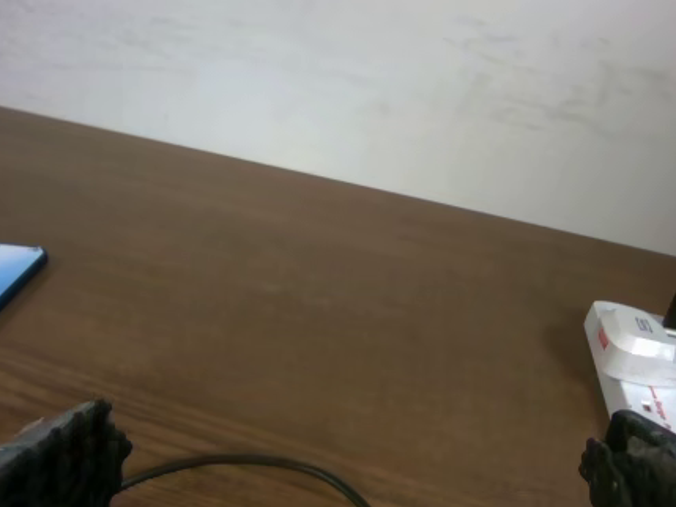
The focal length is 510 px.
Tell me the distance from the viewpoint to pixel [85, 485]. No need to be exact. Tell me briefly. Estimated at 9 centimeters.
What's the camera depth reading for pixel [265, 11]? No need to be exact. Answer in a sentence. It's roughly 56 centimeters from the lens.
Depth of pixel [552, 129] from the viewer? No need to be exact. Tell me briefly. Maybe 55 centimeters.
